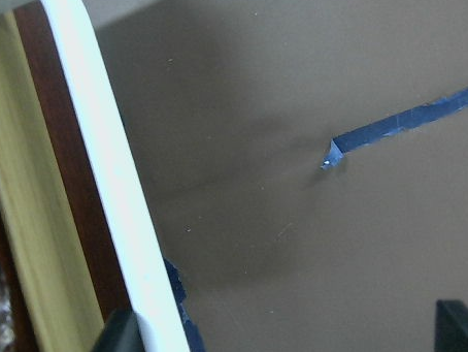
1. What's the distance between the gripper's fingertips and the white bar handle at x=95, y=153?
3.2 in away.
